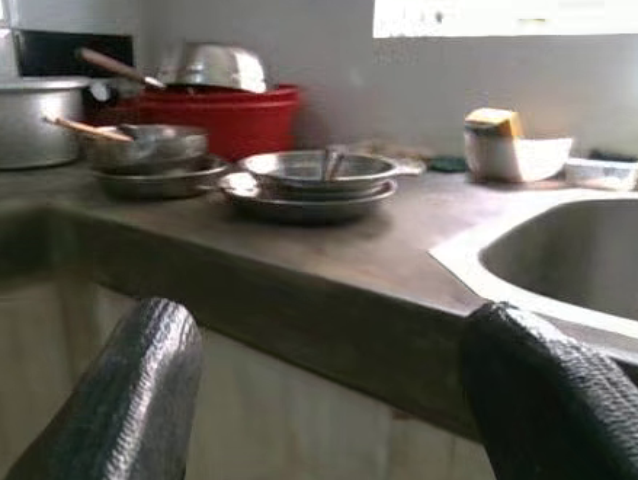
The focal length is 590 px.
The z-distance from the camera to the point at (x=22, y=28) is 108.2 cm.
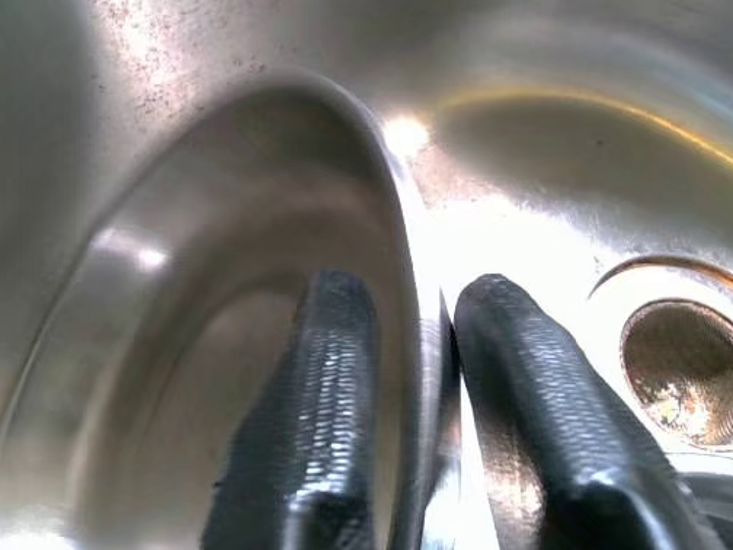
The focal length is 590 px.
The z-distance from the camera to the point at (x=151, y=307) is 18.8 cm.
